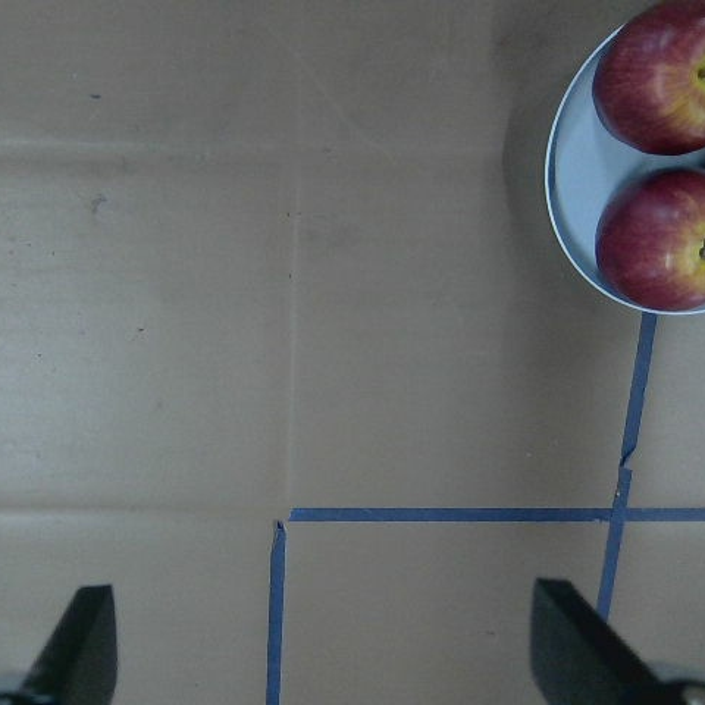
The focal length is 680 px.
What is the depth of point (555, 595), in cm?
13.5
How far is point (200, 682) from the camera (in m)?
0.505
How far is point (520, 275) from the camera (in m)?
0.434
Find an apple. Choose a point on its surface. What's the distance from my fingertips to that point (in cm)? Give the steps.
Where the fingertips would meet: at (319, 600), depth ≈ 16.0 cm
Apple: at (666, 238), depth ≈ 36.3 cm
Forward = object depth − fingertip depth = 36.3 − 16.0 = 20.3 cm
Right of the fingertips ≈ 20.1 cm
Down from the fingertips ≈ -12.0 cm
Total distance = √(forward² + right² + down²) = √(20.3² + 20.1² + (-12.0)²) = 31.0 cm
